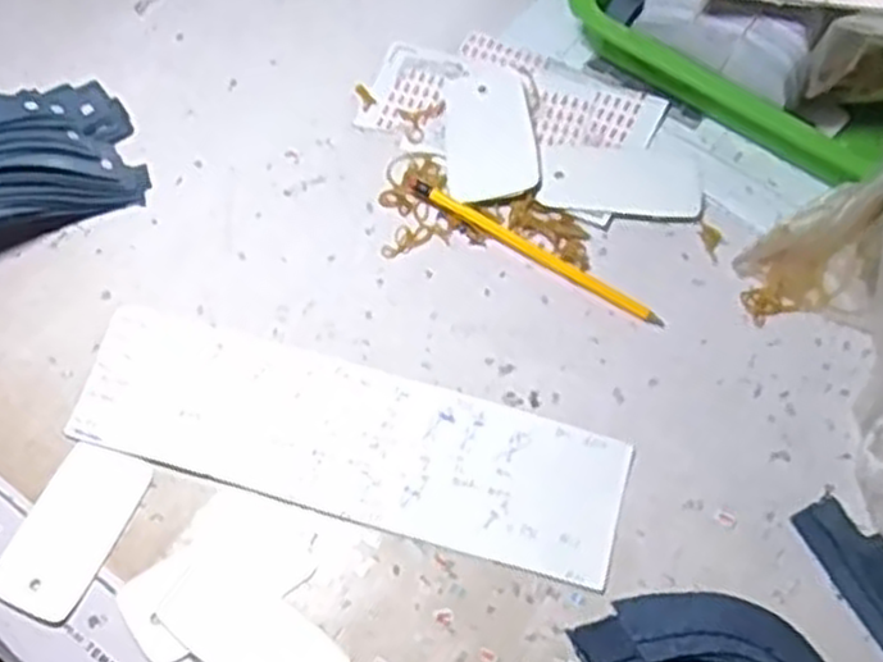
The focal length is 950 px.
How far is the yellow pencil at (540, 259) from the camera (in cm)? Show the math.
Opposite edges: (411, 182), (662, 323)
True span across the line of sight ≈ 18.0 cm
Span in the image = sqrt((662 - 411)^2 + (323 - 182)^2) = 288 px
Distance from the camera = focal length * true span / span in the image = 950 * 18.0 / 288 = 59.4 cm
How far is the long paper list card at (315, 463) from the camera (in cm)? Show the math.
Opposite edges: (89, 370), (618, 520)
True span across the line of sight ≈ 32.2 cm
Span in the image = sqrt((618 - 89)^2 + (520 - 370)^2) = 550 px
Distance from the camera = focal length * true span / span in the image = 950 * 32.2 / 550 = 55.6 cm
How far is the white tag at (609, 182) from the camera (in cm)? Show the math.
Opposite edges: (542, 174), (701, 189)
True span across the line of sight ≈ 10.2 cm
Span in the image = sqrt((701 - 542)^2 + (189 - 174)^2) = 160 px
Distance from the camera = focal length * true span / span in the image = 950 * 10.2 / 160 = 60.6 cm
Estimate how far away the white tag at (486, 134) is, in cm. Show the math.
Opposite edges: (492, 66), (492, 201)
True span across the line of sight ≈ 9.0 cm
Span in the image = 201 - 66 = 135 px
Distance from the camera = focal length * true span / span in the image = 950 * 9.0 / 135 = 63.3 cm
